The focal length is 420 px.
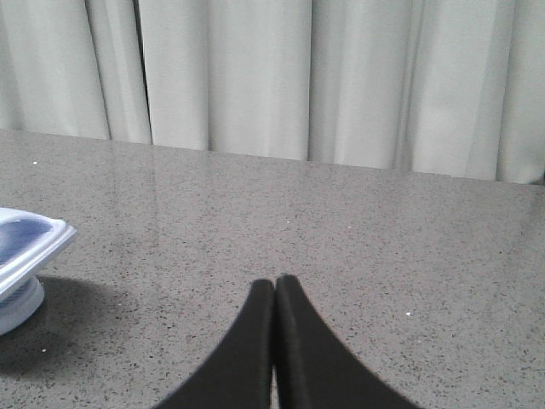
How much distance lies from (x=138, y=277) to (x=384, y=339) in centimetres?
22.7

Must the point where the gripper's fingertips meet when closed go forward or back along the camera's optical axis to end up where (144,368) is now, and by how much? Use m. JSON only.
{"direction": "forward", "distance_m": 0.184}

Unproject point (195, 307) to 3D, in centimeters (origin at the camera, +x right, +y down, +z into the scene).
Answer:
(-6.9, 9.6, 36.1)

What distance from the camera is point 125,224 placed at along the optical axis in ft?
1.56

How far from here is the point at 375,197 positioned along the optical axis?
578 millimetres

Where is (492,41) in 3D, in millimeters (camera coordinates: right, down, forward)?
(298, -212, 578)

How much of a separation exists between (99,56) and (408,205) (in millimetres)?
531

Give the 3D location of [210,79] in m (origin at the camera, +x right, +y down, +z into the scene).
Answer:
(-0.105, -0.187, 0.675)

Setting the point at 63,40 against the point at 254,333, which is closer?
the point at 254,333

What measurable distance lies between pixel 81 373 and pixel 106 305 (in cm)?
7.0

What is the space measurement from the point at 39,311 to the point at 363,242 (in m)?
0.32

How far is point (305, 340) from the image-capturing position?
8.1 centimetres

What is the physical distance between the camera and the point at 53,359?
0.30m

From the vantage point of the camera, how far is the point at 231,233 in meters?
0.47

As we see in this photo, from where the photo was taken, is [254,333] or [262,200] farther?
[262,200]

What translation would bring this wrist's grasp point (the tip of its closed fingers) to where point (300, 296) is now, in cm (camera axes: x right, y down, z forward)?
(0.5, -0.7, -1.7)

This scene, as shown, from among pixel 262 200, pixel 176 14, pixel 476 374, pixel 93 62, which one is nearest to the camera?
pixel 476 374

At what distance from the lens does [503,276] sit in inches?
16.82

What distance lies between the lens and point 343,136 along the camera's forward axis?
66.7cm

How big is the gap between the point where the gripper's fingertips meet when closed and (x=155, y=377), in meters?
0.22

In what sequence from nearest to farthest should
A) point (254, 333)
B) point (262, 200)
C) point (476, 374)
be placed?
point (254, 333) < point (476, 374) < point (262, 200)

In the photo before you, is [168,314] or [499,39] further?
[499,39]

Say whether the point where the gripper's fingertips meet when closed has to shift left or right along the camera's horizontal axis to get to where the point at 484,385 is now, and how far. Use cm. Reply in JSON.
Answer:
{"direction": "right", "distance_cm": 15.1}

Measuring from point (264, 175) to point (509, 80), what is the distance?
0.38 meters

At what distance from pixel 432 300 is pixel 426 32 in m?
0.40

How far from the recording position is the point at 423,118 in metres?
0.65

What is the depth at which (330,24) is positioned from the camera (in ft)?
2.00
